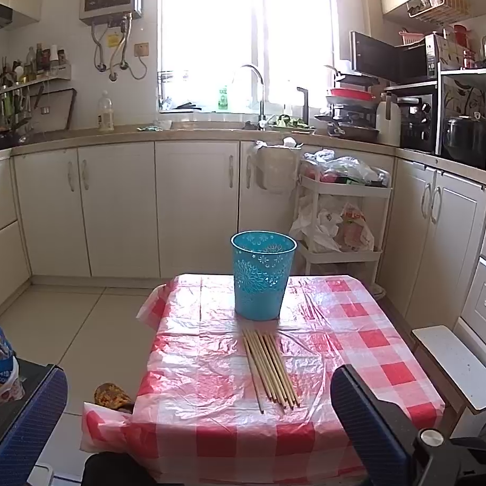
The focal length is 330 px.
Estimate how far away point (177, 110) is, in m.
1.768
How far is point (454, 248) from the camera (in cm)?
88.2
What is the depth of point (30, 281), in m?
1.689
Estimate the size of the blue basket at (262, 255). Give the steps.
True size ≈ 19.5 cm
Opposite edges: (264, 231), (264, 320)
Size in the image = 320 − 231 = 89 px
